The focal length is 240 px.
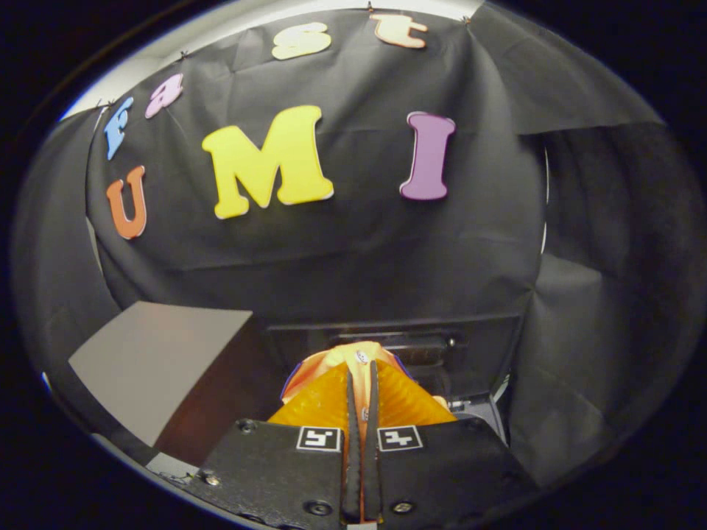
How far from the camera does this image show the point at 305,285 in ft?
2.261

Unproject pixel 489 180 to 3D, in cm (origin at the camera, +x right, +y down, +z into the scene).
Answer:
(36.2, -26.3, 52.4)

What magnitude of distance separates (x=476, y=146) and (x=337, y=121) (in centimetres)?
37.8

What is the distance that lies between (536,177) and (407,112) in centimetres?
40.2

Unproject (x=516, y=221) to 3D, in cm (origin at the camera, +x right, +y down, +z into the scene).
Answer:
(43.9, -13.6, 52.1)

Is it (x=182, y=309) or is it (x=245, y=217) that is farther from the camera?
(x=245, y=217)

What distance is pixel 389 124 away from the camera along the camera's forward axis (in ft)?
1.645

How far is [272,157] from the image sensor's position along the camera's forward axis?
0.534 meters

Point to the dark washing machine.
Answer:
[476, 341]

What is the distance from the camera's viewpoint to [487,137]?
0.479 meters

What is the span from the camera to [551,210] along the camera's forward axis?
18.12 inches

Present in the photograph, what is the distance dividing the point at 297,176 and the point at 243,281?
394 millimetres

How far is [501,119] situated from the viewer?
42.8 centimetres

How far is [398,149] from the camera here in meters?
0.533

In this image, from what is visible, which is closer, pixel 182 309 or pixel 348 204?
pixel 182 309

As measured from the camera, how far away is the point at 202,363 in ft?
0.706

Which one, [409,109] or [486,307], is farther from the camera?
[486,307]

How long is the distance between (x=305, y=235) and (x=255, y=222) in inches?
5.96
